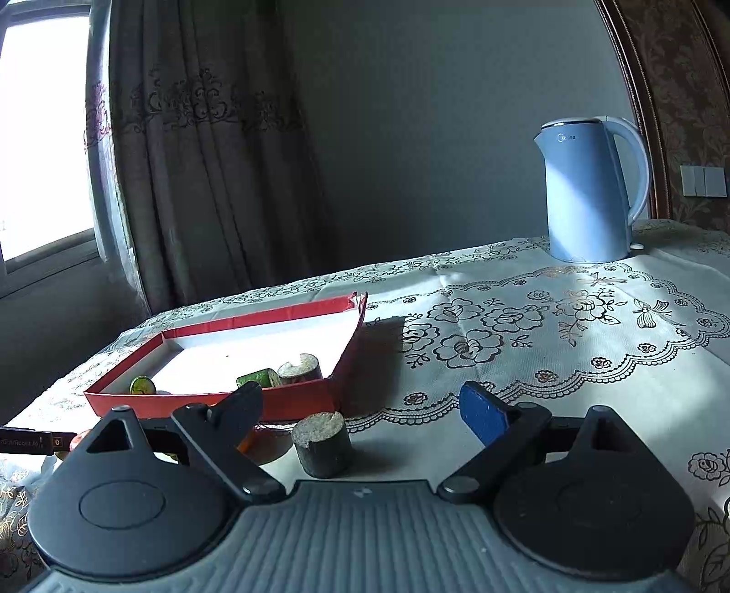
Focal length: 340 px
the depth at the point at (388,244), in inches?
It's about 54.6 inches away.

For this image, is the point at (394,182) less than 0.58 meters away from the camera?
Nope

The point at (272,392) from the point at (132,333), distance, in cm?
Close to 58.9 centimeters.

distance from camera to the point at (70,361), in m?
Estimated at 0.707 meters.

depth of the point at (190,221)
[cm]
That's 87.1 centimeters.

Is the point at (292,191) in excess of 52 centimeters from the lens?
Yep

